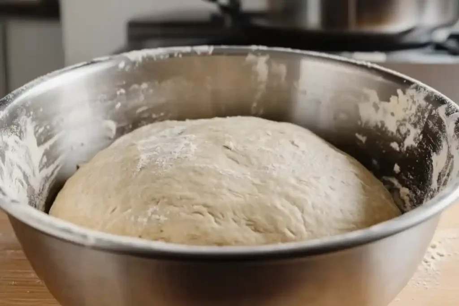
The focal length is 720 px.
The camera's distance to pixel (374, 240) comes out to 33.2 centimetres.
The scene depth at the dough seen at (223, 186) is 43.3 centimetres.
The image puts pixel (307, 23) at a depth of 60.8 centimetres.
The camera is separated from pixel (6, 140) by 43.3 centimetres.
